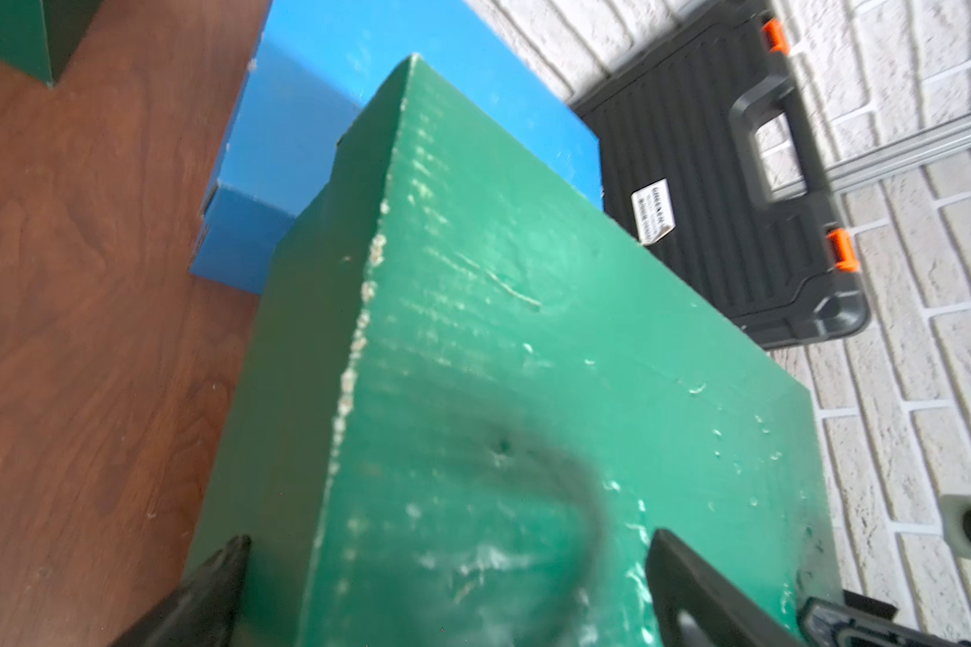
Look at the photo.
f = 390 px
Identify whether the blue shoebox is left or right of the gripper in the image. left
How far does the camera sit from the blue shoebox in centimeters? Roughly is fine. Spell it out. twenty-five centimetres
How far up or down in the gripper frame must the TCP shift to be aligned with the blue shoebox in centimeters? Roughly is fine. Spell it out. up fourteen centimetres
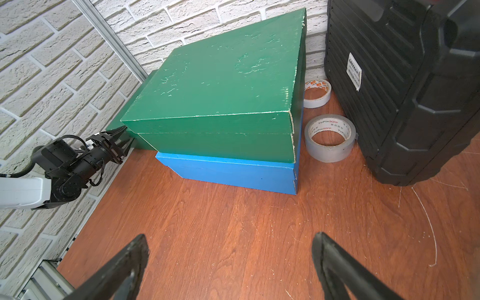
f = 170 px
Identify whether the blue shoebox seen at (269, 176) is left or right of the gripper in the image. right
How far does the camera sit from the blue shoebox seen at (269, 176) in centimeters? Roughly is fine. Spell it out. thirty-three centimetres
How far up or down in the gripper frame must the TCP shift to be aligned with the green shoebox seen at (219, 103) in centimeters? Roughly is fine. Spell it out. up three centimetres
